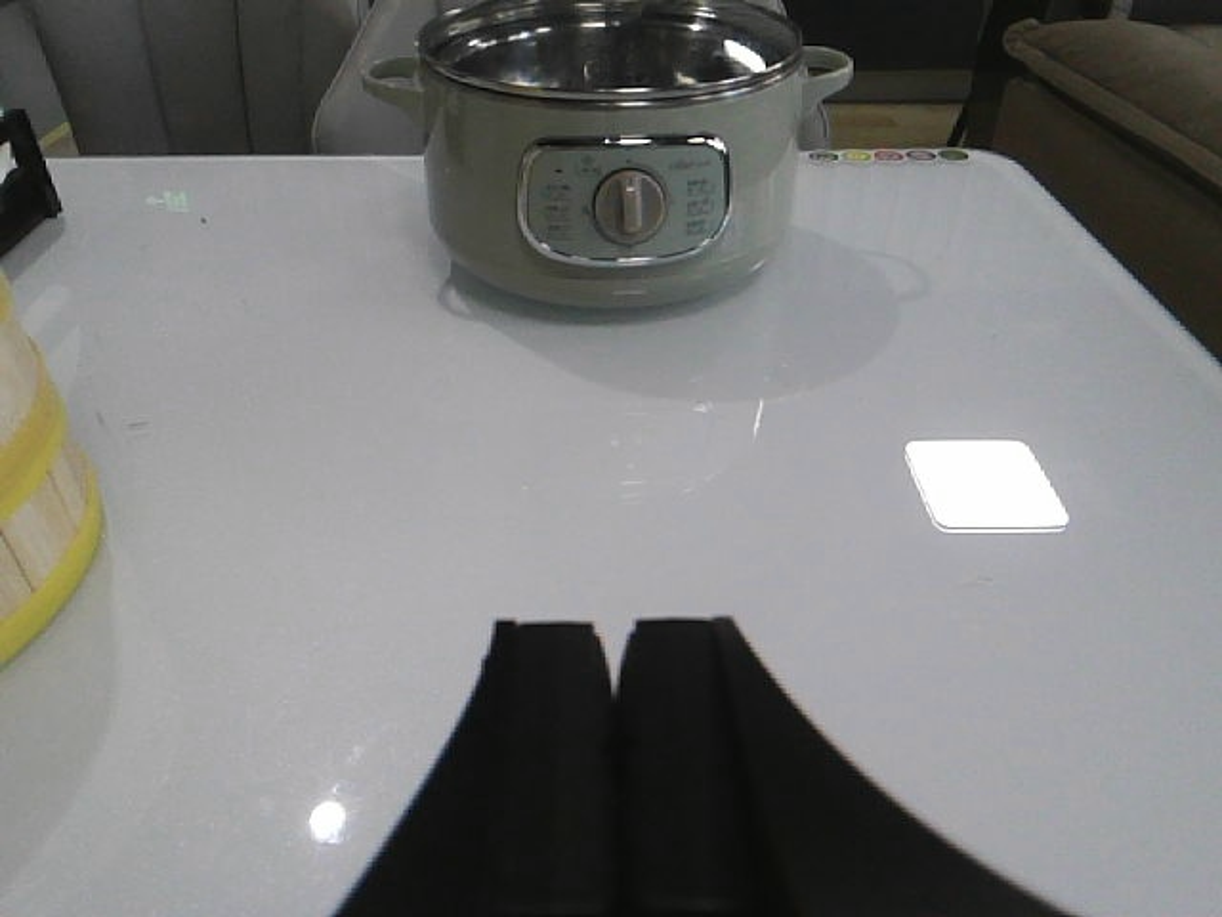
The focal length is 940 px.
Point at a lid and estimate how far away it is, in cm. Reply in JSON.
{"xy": [621, 52], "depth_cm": 65.1}
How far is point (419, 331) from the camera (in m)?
0.586
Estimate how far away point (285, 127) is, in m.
1.404
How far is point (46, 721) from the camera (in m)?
0.355
